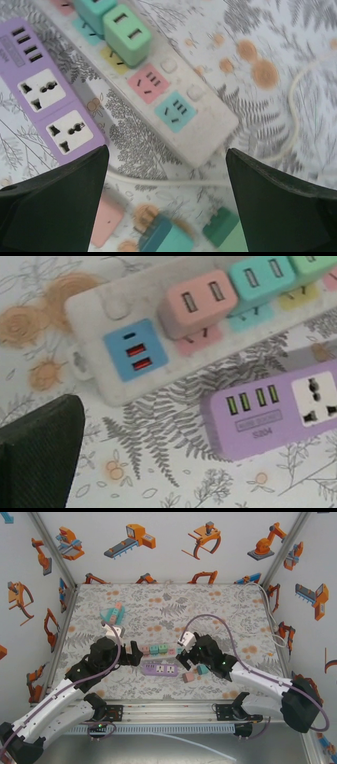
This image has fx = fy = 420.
Q: What distance separates the purple socket block seen at (321, 400) from the camera?
A: roughly 29.7 cm
Q: What distance separates point (85, 406) from the camera?
A: roughly 30.4 cm
Q: What distance separates the pink plug seen at (199, 300) from the camera?
A: roughly 24.3 cm
Q: What distance separates point (95, 287) from the camera?
A: roughly 28.2 cm
Q: What distance separates point (332, 432) from the camera?
A: roughly 32.8 cm
